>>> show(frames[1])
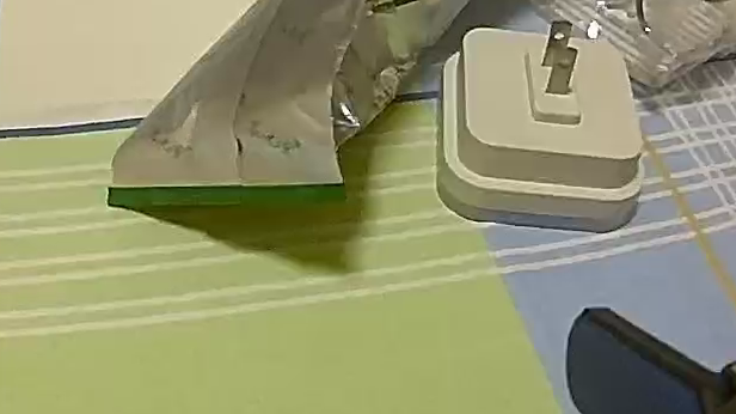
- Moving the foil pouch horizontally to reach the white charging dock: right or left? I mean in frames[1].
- Right
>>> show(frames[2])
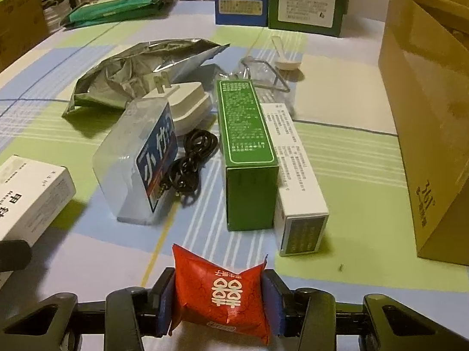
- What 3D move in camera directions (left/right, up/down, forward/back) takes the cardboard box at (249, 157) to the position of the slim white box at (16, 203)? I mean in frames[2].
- 15.0 centimeters left / 2.6 centimeters down / 0.1 centimeters forward
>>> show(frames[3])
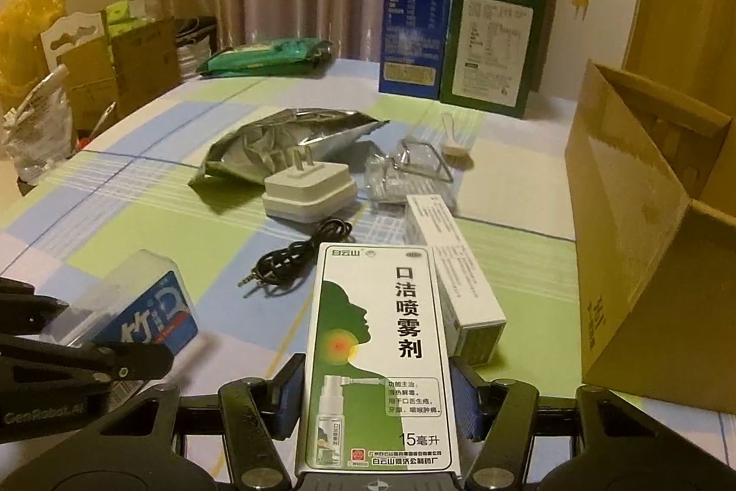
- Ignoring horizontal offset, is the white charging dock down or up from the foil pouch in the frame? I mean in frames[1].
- Down
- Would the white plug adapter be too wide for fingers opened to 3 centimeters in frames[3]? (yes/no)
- Yes
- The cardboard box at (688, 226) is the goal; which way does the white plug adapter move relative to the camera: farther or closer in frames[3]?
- Closer
